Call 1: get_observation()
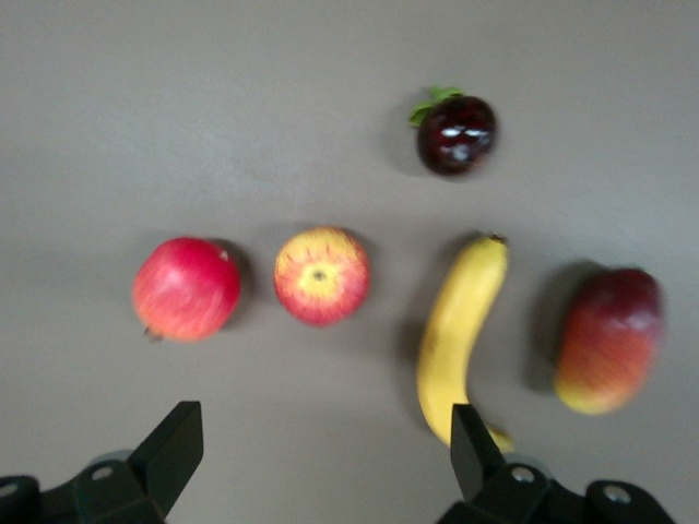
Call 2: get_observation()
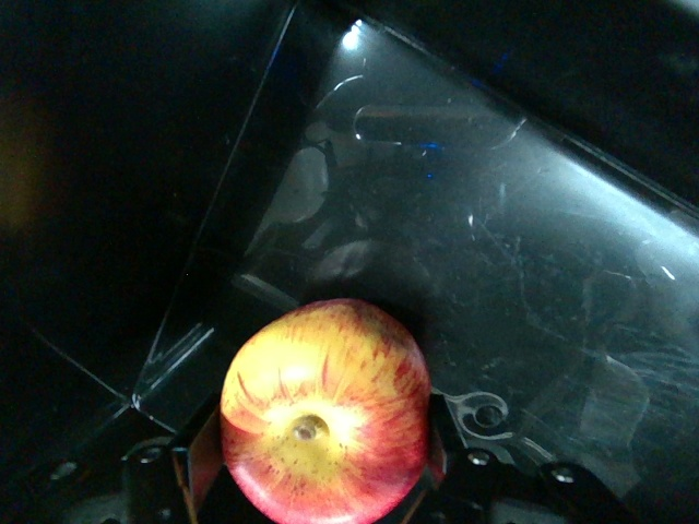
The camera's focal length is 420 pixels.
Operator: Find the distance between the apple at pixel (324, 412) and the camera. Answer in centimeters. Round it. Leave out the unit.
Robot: 12
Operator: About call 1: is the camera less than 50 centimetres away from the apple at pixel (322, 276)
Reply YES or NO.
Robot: YES
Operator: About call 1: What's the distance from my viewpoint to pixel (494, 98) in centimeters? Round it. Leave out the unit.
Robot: 34
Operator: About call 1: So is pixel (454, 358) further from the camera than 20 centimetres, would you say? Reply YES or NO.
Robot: YES
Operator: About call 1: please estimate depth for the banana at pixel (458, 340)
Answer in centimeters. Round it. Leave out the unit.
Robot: 33
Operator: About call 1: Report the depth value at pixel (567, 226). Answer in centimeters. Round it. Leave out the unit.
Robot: 36
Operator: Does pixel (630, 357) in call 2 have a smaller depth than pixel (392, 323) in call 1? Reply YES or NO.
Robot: YES
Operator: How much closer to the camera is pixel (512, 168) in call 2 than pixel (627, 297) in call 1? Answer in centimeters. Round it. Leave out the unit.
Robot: 16
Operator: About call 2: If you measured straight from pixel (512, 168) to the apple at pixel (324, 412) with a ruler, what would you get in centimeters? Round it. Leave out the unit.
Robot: 10
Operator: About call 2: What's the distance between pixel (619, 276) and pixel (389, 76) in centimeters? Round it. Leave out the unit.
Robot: 11
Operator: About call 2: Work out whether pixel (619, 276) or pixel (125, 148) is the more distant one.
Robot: pixel (619, 276)
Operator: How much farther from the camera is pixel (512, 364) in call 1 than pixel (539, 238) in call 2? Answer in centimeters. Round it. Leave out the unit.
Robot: 22
